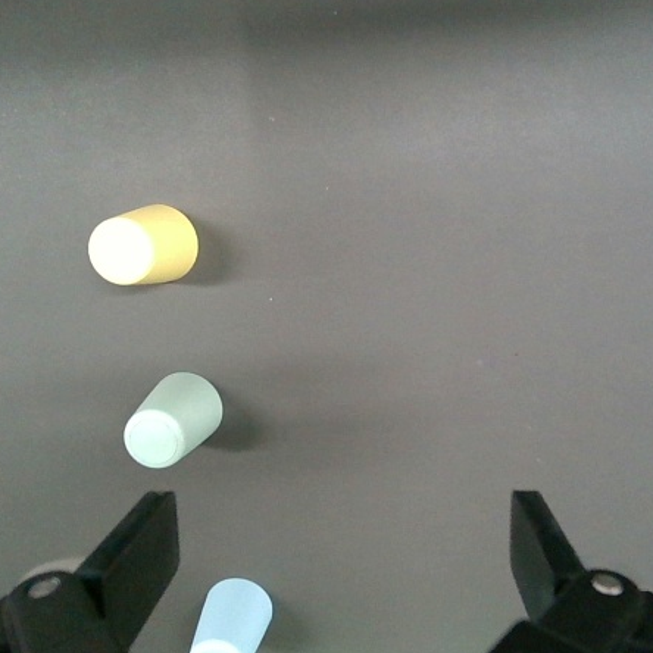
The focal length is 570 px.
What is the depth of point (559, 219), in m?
0.540
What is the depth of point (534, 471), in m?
0.592
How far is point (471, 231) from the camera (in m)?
0.545
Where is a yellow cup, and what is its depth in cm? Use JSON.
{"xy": [146, 246], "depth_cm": 47.5}
